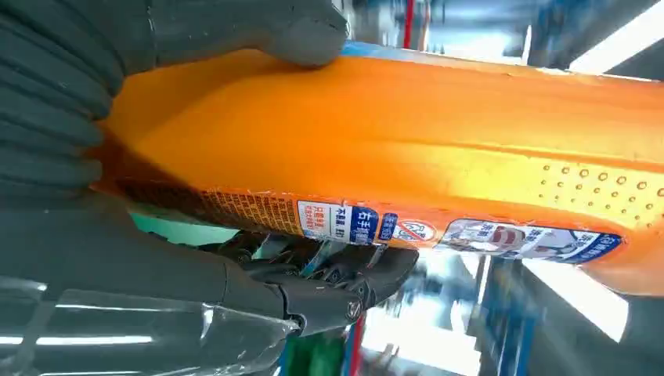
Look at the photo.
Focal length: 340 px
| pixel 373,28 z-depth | 1057 mm |
